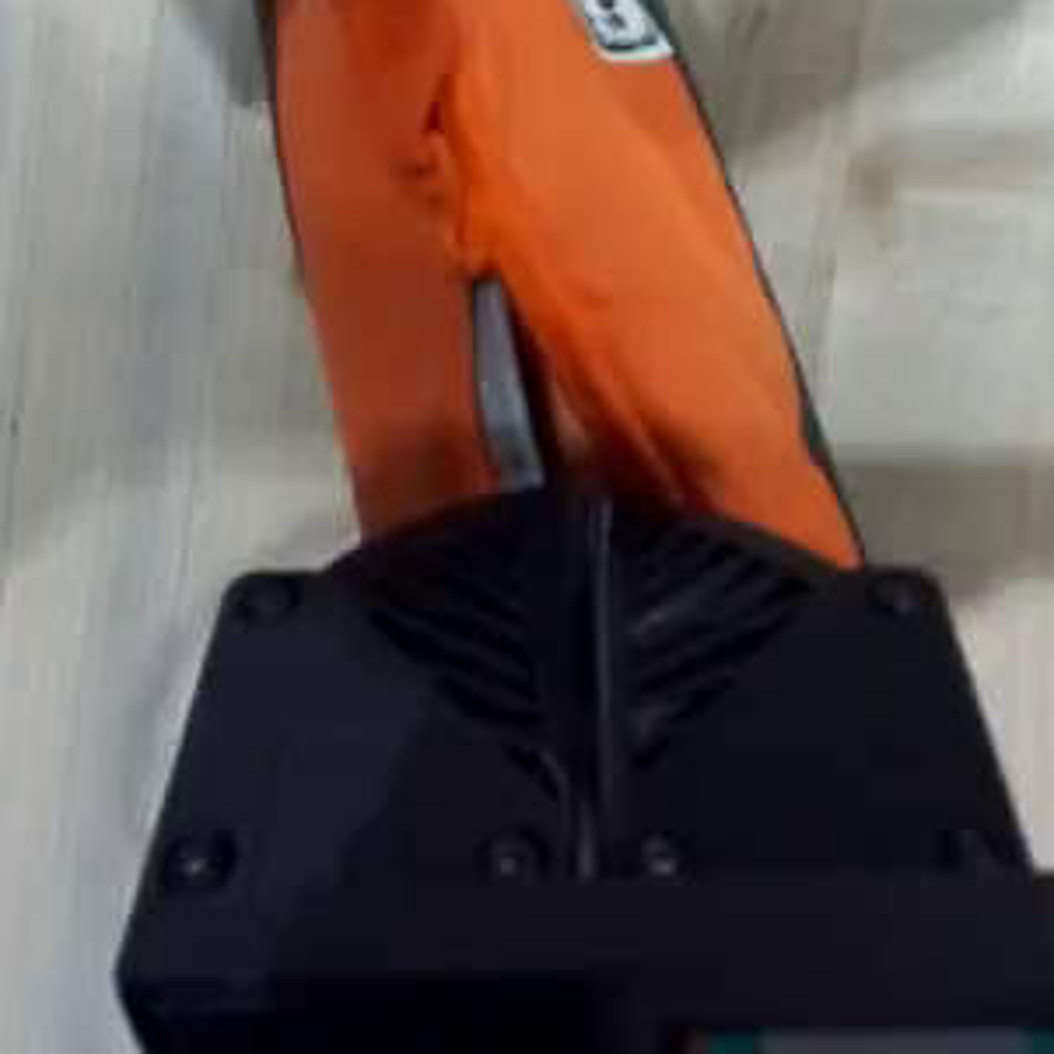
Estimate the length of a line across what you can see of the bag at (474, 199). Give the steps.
Physical span: about 7.4 cm
Edge pixels: (295, 243), (714, 142)
Apparent span = sqrt((714 - 295)^2 + (243 - 142)^2) = 431 px
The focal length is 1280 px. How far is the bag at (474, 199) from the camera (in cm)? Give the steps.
Distance = focal length * physical span / apparent span = 1280 * 7.4 / 431 = 22.0 cm
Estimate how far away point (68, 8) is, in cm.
29.5
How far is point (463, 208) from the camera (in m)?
0.20
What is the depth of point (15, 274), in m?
0.30
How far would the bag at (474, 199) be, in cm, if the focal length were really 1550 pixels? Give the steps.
Distance = focal length * physical span / apparent span = 1550 * 7.4 / 431 = 26.6 cm
